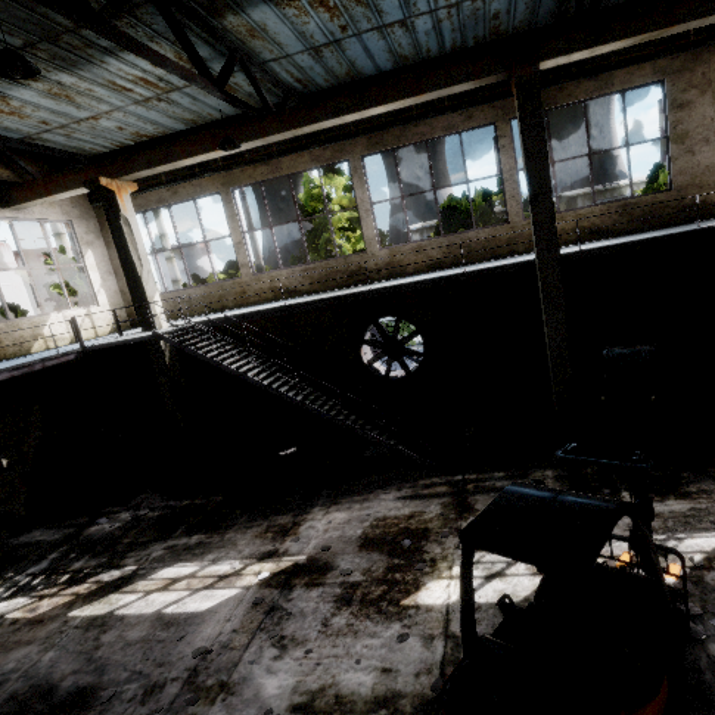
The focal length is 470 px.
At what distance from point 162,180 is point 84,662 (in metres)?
12.6

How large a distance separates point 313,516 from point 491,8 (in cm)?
1155

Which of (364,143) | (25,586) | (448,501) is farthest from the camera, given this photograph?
(364,143)

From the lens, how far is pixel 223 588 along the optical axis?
26.1 ft

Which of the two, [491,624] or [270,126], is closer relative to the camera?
[491,624]

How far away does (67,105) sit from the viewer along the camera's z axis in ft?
38.6

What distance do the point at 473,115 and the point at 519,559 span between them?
39.2ft

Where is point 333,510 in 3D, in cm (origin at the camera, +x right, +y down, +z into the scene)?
(-43, 310, 960)

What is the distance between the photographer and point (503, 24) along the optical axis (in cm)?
1097

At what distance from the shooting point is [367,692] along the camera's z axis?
5346 millimetres

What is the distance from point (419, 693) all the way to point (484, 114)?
12567 mm

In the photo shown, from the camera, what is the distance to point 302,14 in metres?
9.36

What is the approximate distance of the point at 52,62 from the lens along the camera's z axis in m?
9.82

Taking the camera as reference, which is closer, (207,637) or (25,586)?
(207,637)

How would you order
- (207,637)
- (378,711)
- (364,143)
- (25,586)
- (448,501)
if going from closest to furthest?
1. (378,711)
2. (207,637)
3. (448,501)
4. (25,586)
5. (364,143)

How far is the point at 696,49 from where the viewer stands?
1055cm

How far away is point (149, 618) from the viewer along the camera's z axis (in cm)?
766

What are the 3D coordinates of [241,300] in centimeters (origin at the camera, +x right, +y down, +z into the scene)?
(-359, -181, 1527)

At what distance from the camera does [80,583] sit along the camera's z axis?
30.2 feet

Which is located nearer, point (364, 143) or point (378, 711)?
point (378, 711)

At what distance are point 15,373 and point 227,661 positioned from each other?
24.2ft

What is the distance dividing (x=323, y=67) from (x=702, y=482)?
1221 centimetres

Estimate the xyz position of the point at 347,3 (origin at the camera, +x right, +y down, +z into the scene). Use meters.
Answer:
(-0.15, -6.87, 9.23)
